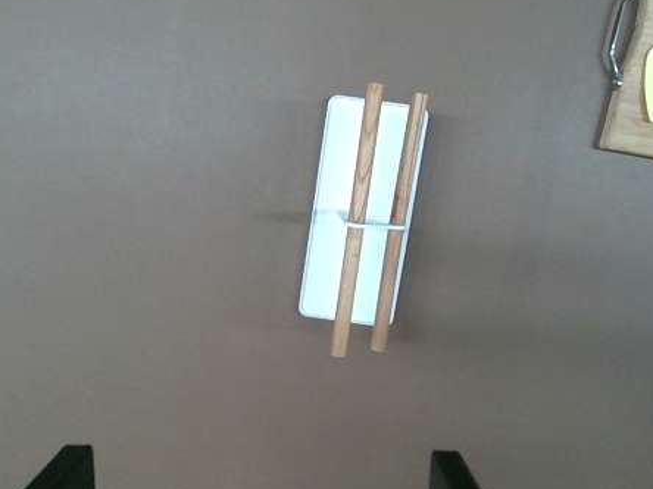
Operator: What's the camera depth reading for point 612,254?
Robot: 25.3in.
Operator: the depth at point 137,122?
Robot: 23.8in.
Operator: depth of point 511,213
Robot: 24.9in.
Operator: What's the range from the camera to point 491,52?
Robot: 24.0in.
